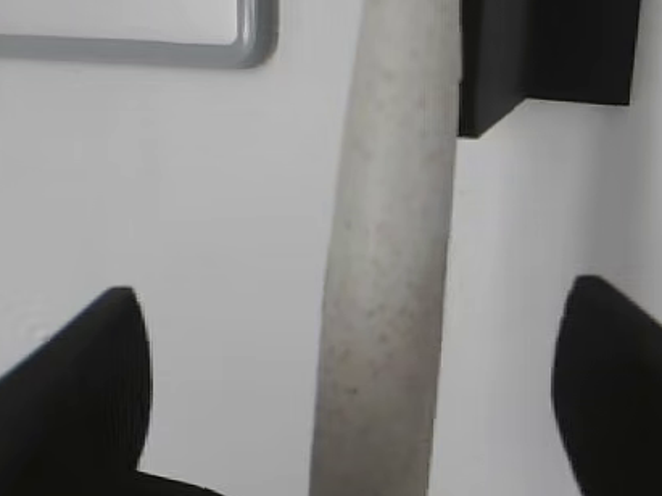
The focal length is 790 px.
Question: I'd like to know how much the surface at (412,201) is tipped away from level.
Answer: 32°.

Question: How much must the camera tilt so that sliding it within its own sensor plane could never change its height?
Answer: 24°.

